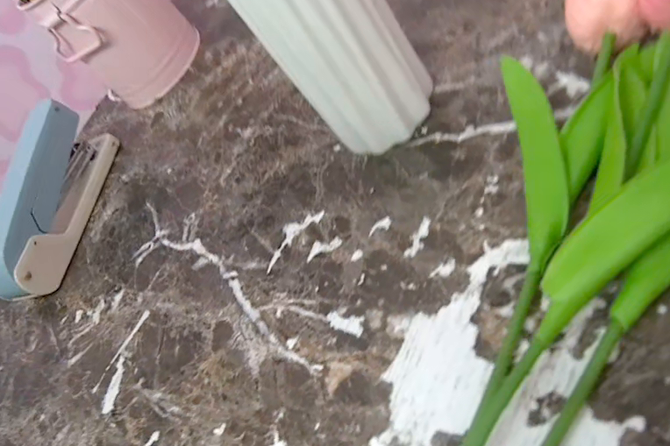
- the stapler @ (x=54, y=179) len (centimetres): 14.6
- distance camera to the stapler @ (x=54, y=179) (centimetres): 46.0
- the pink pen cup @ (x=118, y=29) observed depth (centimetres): 47.2
